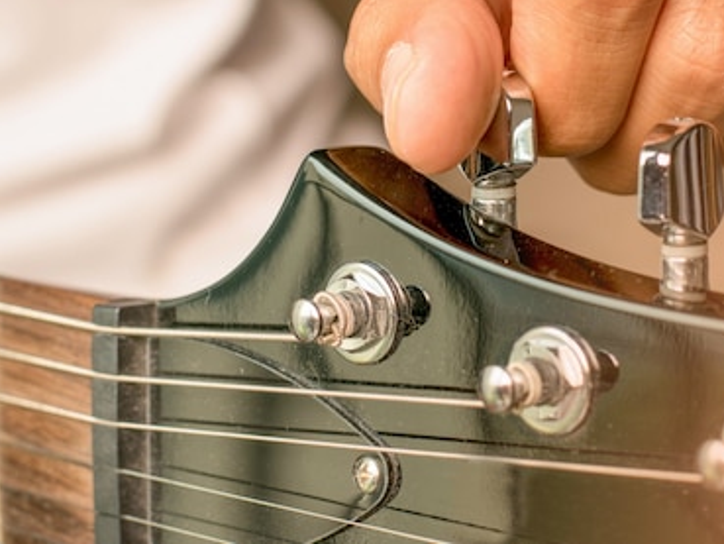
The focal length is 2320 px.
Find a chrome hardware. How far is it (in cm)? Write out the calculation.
Pixel: (683, 201)
Endpoints: (681, 118), (683, 301)
Size in pixels = sqrt((683 - 681)**2 + (301 - 118)**2) = 183 px
Real size ~ 3.2 cm
Depth = focal length * real size / size in pixels = 2320 * 3.2 / 183 = 40.6 cm
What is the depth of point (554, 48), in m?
0.46
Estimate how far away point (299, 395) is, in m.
0.46
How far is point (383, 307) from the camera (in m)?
0.44
